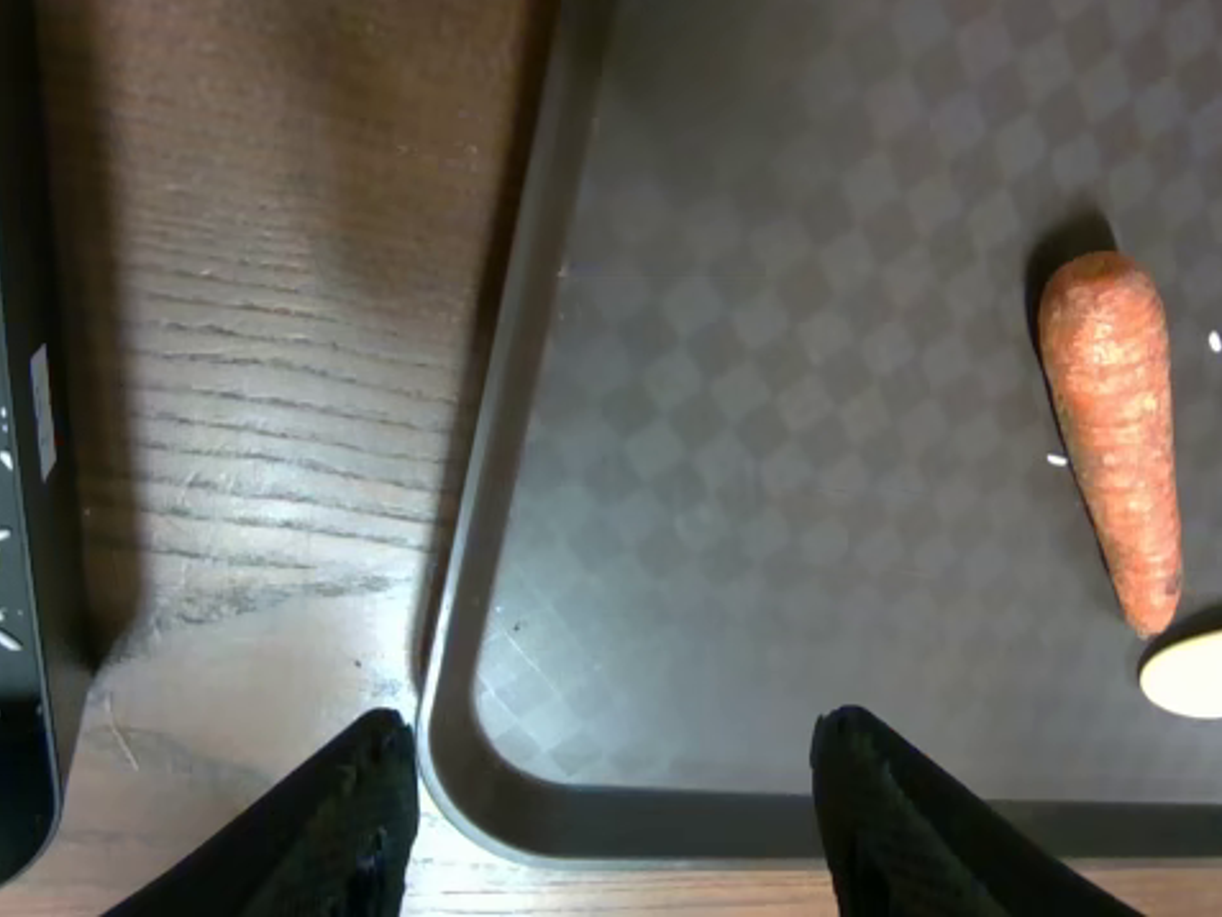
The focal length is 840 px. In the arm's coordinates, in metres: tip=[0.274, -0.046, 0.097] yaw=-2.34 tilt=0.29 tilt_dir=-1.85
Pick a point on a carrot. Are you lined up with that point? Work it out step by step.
Carrot: pixel (1105, 349)
Where the gripper would land: (490, 465)
Offset right in the picture ~ 0.140 m
Offset up in the picture ~ 0.027 m
Picture right, in the arm's axes = (cos(yaw), sin(yaw)) = (cos(-2.34), sin(-2.34)) = (-0.696, -0.718)
Picture up, in the arm's axes = (-sin(yaw), cos(yaw)) = (0.718, -0.696)
Move = offset right * picture right + offset up * picture up = 0.140 * (-0.696, -0.718) + 0.027 * (0.718, -0.696) = (-0.078, -0.119) m
New position = tip + move = (0.274, -0.046) + (-0.078, -0.119) = (0.196, -0.165) m
Length of the move = sqrt((-0.078)**2 + (-0.119)**2) = 0.142 m
Lined up (within 0.02 m)? 0.142 >= 0.02, so no
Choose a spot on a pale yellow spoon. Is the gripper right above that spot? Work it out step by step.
Pale yellow spoon: pixel (1207, 677)
Where the gripper would land: (490, 465)
Offset right in the picture ~ 0.228 m
Offset up in the picture ~ -0.087 m
Picture right, in the arm's axes = (cos(yaw), sin(yaw)) = (cos(-2.34), sin(-2.34)) = (-0.696, -0.718)
Picture up, in the arm's axes = (-sin(yaw), cos(yaw)) = (0.718, -0.696)
Move = offset right * picture right + offset up * picture up = 0.228 * (-0.696, -0.718) + (-0.087) * (0.718, -0.696) = (-0.221, -0.103) m
New position = tip + move = (0.274, -0.046) + (-0.221, -0.103) = (0.053, -0.149) m
Length of the move = sqrt((-0.221)**2 + (-0.103)**2) = 0.244 m
Lined up (within 0.02 m)? 0.244 >= 0.02, so no
